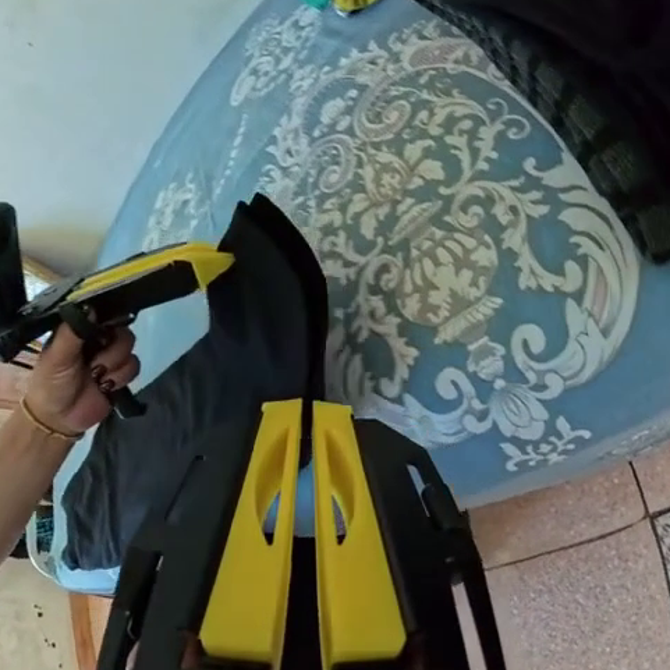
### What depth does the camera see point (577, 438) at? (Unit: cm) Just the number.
20.1

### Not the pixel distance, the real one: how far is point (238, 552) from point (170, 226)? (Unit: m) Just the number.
0.692

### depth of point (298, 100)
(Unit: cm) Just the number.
43.1

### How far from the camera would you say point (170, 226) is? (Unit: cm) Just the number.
65.6

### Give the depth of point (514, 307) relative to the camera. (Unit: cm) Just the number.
20.3

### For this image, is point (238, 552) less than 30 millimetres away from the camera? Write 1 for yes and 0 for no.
0

